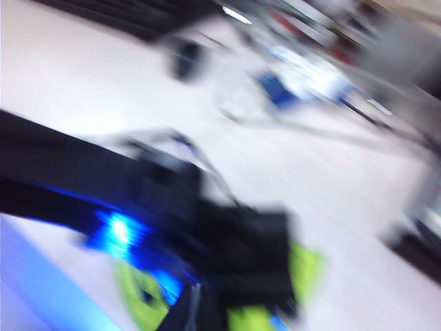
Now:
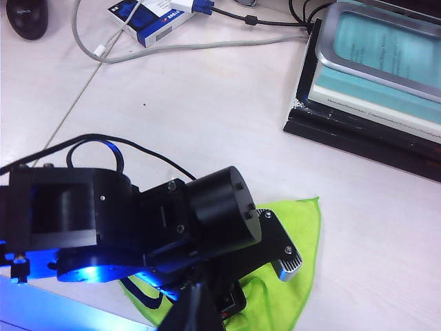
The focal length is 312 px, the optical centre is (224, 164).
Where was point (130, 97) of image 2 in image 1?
[247, 159]
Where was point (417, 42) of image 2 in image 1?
out of view
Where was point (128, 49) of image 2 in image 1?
[257, 115]
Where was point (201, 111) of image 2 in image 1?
[307, 194]
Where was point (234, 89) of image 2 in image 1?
[344, 183]
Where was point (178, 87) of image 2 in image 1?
[292, 164]
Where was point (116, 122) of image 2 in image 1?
[229, 178]
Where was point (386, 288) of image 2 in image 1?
out of view
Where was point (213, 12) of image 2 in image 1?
[341, 104]
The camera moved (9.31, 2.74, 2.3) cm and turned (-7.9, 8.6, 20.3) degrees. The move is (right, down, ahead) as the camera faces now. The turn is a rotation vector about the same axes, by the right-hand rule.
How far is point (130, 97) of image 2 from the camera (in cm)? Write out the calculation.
Match in image 1: (247, 159)
Lens distortion: small
With the camera's turn undone = (247, 159) rotated by (7.9, -8.6, -20.3) degrees = (190, 117)
Shift in x = 190 - 130 = 60 px
Pixels from centre = 190 - 224 = -34 px
Depth = (focal length · move right - pixels from centre · move ahead) / shift = (312 · 9.31 - (-34) · 2.3) / 60 = (2904.72 - (-78.2)) / 60 = 2982.92 / 60 = 49.7 cm
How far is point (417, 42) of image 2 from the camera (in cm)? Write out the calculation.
Match in image 1: out of view, so can't triangulate
Estimated depth ≈ 49.1 cm
